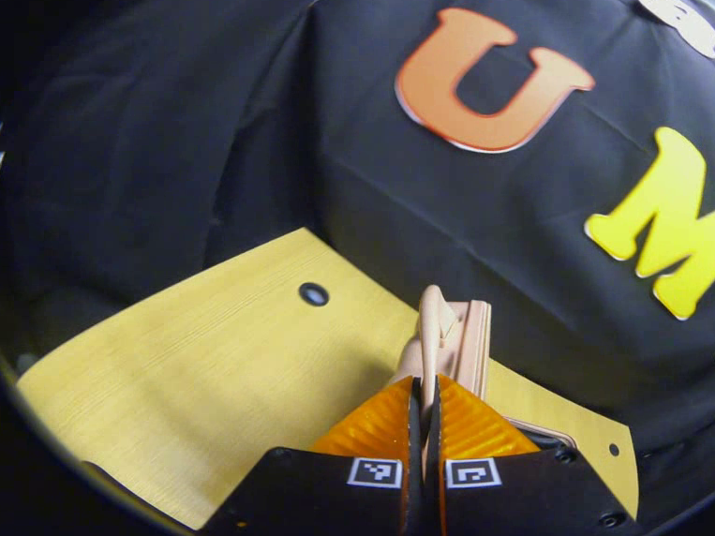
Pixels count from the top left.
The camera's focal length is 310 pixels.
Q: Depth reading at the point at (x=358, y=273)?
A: 55.1 cm
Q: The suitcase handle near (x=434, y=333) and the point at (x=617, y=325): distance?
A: 50.1 cm
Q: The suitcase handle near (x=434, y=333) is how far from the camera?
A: 12.9 cm
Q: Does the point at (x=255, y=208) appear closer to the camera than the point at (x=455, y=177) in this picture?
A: No
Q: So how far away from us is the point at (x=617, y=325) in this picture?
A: 37.7 cm
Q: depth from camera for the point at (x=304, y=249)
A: 52.7 cm
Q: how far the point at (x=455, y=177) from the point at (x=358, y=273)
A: 26.0 cm
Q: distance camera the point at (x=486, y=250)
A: 44.3 cm
